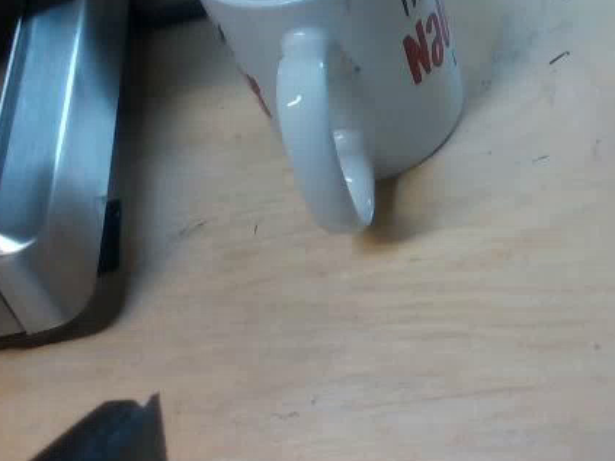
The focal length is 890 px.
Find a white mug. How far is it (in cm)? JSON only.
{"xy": [333, 22], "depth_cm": 28.2}
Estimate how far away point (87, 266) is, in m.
0.328
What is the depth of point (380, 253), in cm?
33.1
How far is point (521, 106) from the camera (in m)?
0.355
